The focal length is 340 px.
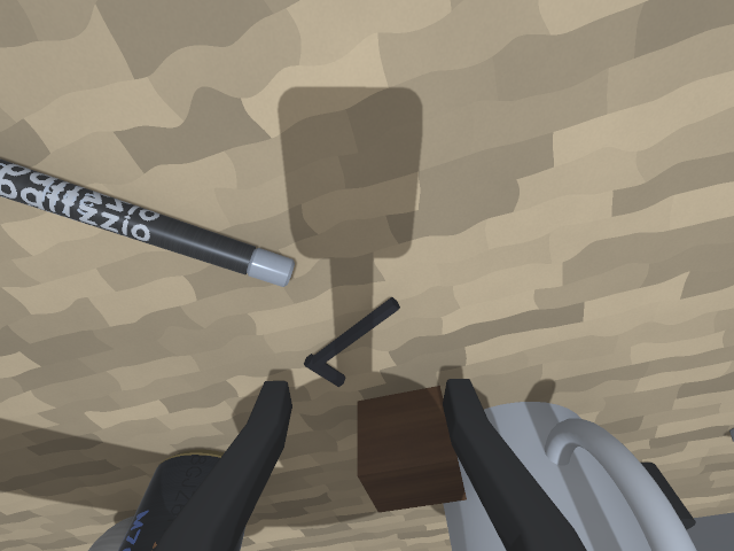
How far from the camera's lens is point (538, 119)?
0.309ft

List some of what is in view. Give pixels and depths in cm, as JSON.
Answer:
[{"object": "hex key", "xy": [346, 339], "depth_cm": 13.2}, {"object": "mug", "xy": [575, 484], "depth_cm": 13.5}, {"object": "pen", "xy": [140, 224], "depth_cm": 9.9}, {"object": "block", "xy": [406, 451], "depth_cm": 13.7}]

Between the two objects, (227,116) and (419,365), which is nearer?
(227,116)

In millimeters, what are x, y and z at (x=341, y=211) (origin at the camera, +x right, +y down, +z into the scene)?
(-8, -20, 108)

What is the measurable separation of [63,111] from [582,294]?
6.80 inches

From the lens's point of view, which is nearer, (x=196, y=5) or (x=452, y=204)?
(x=196, y=5)

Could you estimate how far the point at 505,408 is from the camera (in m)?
0.16

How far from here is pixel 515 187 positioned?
0.344 feet

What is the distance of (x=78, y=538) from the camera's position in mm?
242

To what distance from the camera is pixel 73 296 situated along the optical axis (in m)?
0.12

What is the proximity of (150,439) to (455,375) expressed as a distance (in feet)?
0.51

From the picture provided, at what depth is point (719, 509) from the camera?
0.24 metres

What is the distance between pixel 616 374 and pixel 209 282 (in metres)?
0.18

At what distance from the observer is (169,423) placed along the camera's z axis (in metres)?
0.17

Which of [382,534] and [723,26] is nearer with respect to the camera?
[723,26]

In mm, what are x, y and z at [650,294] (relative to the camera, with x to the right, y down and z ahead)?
(108, 7, 130)

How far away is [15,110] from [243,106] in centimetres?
5.9

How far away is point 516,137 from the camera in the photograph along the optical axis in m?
0.10
